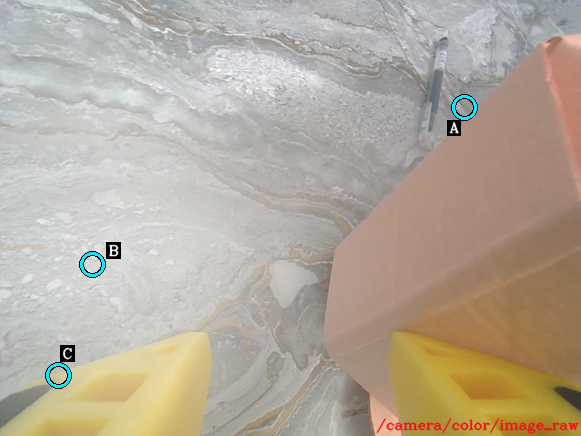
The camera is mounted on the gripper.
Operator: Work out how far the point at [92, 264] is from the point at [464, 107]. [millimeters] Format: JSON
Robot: {"answer_mm": 274}
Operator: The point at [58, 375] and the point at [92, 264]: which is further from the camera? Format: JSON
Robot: {"answer": "point at [92, 264]"}
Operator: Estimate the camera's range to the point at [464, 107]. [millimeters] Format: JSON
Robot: {"answer_mm": 276}
